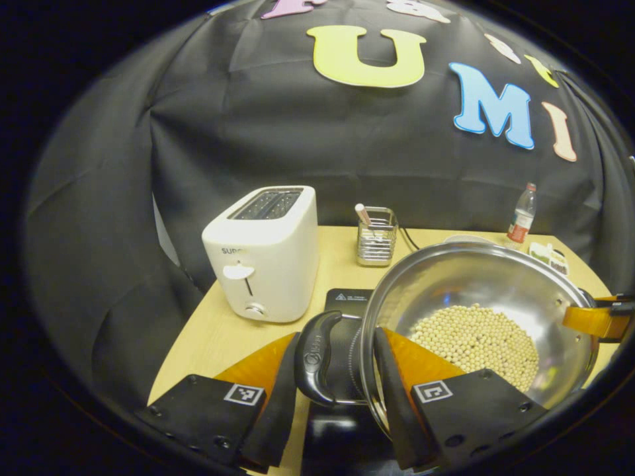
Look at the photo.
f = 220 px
* **the spot at <419, 116> depth (from camera):** 43 centimetres.
* **the spot at <484, 245> observed depth:** 20 centimetres.
* **sensor-to-spot at <487, 190> distance:** 51 centimetres.
* **relative depth the spot at <384, 238> wrt the spot at <313, 311>:** 9 centimetres.
* **the spot at <398, 113> vs the spot at <497, 293> nearer:** The spot at <497, 293>.
